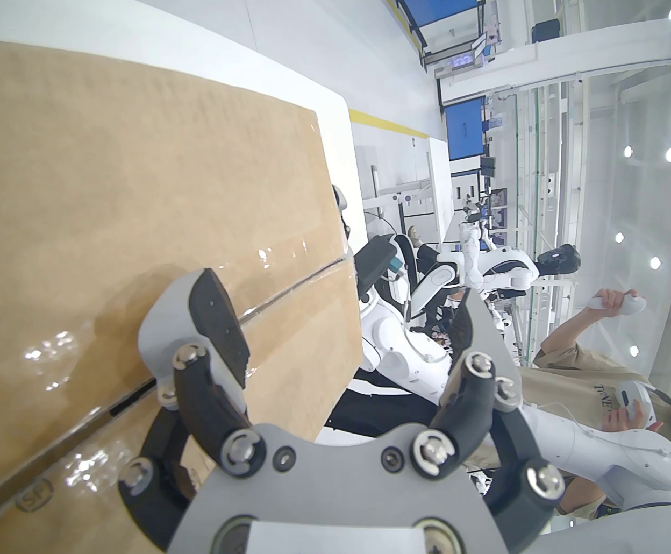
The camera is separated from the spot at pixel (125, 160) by 8.9 cm.
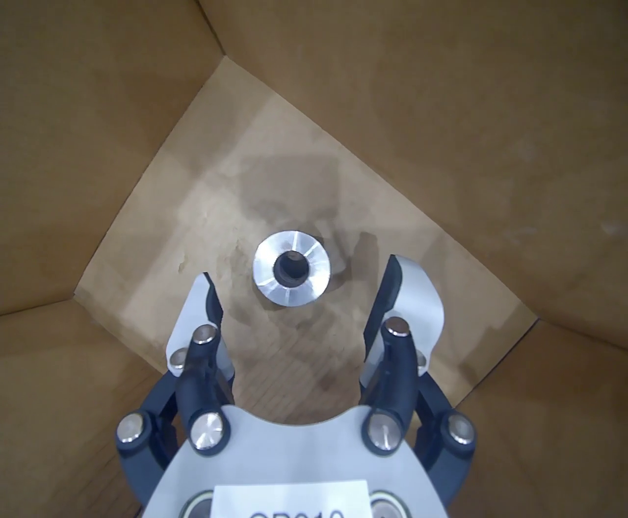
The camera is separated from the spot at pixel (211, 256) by 16.9 cm.
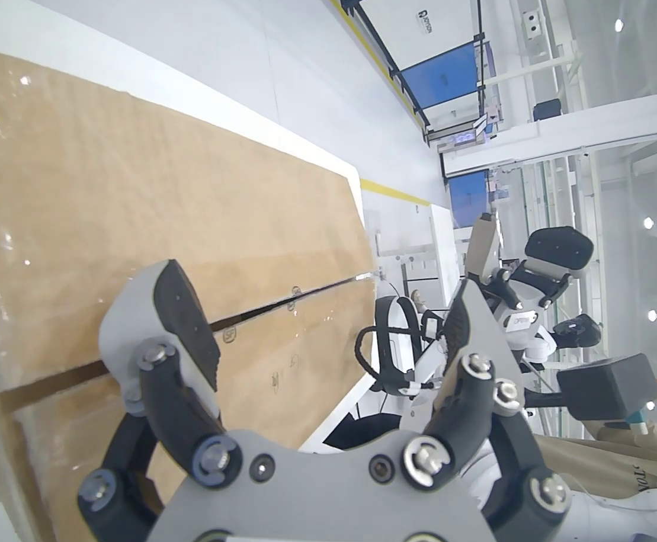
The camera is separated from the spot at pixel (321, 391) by 25.4 cm.
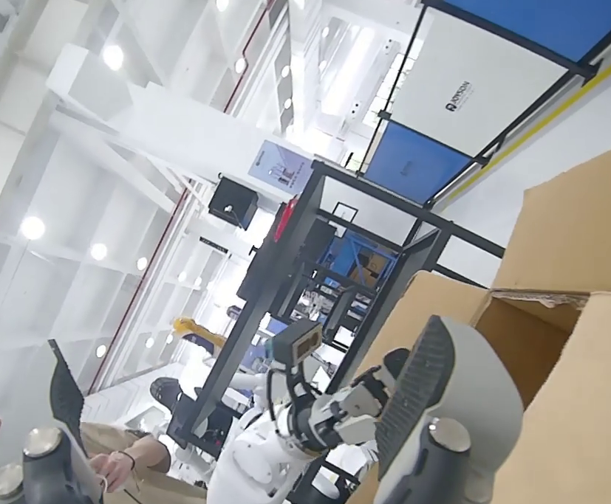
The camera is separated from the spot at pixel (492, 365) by 8.4 cm.
